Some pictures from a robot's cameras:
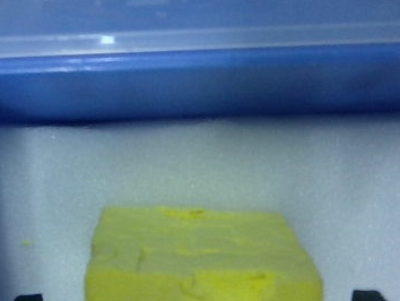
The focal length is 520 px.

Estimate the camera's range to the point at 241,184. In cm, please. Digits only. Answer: 18.9
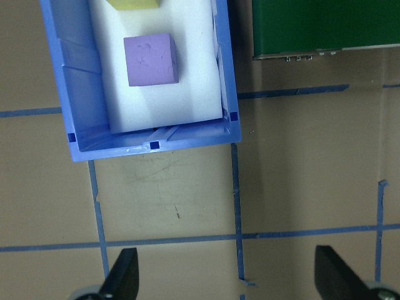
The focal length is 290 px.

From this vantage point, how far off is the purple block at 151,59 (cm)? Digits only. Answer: 37.5
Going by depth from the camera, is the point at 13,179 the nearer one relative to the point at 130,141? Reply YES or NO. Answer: NO
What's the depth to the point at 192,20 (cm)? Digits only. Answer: 41.5
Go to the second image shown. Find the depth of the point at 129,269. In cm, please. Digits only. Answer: 12.6
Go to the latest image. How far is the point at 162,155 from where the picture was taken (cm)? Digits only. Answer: 48.9
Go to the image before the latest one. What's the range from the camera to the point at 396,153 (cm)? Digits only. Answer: 18.9
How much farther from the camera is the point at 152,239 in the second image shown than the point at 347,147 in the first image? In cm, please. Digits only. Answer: 33.3
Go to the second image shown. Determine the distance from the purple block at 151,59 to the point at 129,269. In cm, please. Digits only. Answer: 30.3
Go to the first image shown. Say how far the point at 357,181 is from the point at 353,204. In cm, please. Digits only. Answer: 0.8
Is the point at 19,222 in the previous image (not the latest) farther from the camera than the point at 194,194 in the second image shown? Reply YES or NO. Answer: NO
